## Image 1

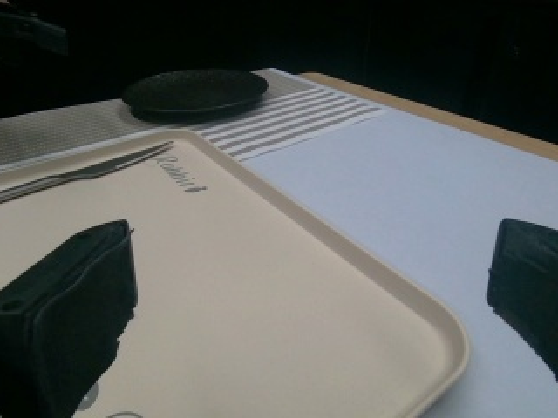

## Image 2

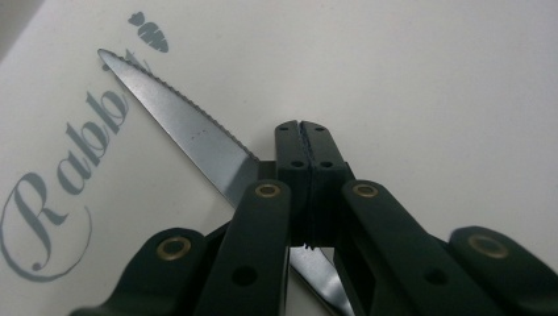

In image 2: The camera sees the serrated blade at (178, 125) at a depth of 10.5 centimetres.
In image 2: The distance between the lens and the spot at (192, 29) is 11.1 centimetres.
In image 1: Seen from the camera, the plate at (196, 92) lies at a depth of 54.2 centimetres.
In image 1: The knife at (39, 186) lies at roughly 34.7 centimetres from the camera.
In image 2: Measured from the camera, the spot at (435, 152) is 11.7 centimetres away.
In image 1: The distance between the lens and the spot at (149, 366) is 19.4 centimetres.
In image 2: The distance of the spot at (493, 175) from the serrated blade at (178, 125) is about 12.9 centimetres.
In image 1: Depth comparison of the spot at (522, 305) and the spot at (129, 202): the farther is the spot at (129, 202).
